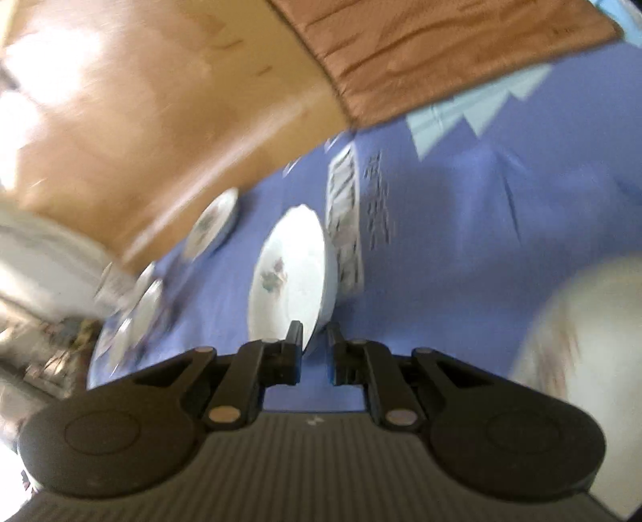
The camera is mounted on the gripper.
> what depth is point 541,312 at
104 mm
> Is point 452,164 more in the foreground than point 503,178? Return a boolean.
false
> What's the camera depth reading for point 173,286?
422 mm
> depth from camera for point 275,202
333 mm
